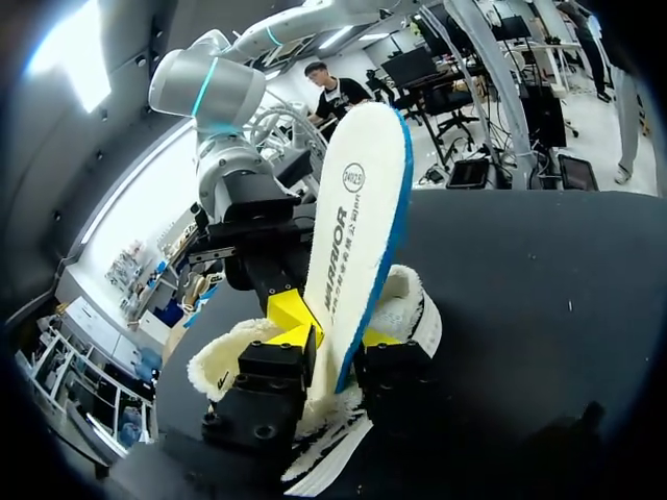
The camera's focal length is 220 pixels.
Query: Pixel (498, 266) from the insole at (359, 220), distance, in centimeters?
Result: 15.4
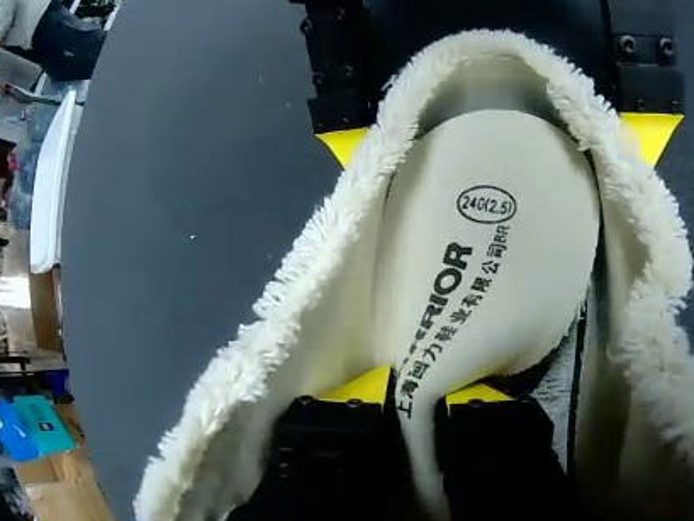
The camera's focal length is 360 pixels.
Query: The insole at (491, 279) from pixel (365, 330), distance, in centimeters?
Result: 3.9
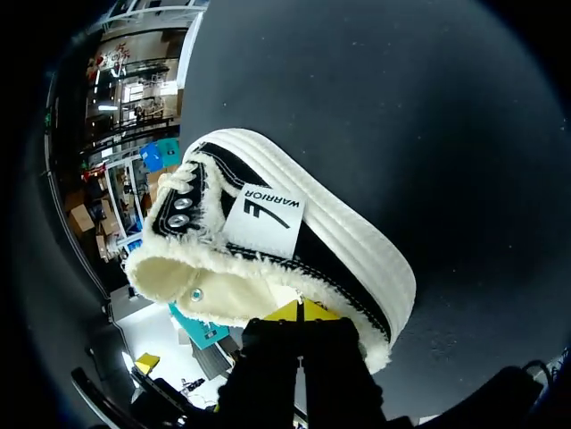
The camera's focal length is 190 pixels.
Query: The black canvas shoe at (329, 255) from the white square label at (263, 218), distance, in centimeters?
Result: 3.5
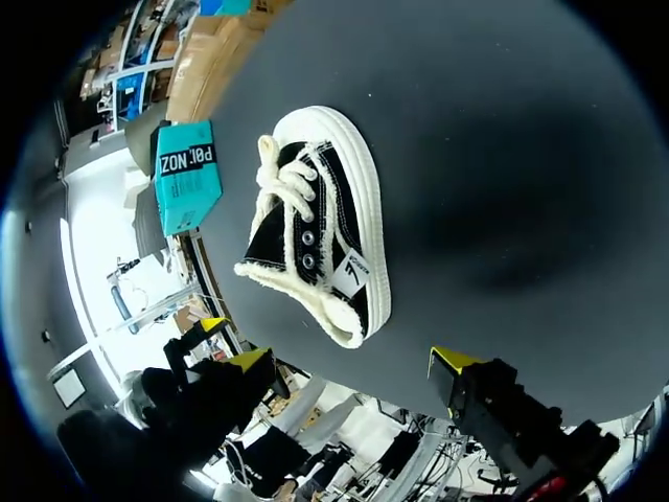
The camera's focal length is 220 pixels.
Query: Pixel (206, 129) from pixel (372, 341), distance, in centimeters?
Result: 60.2
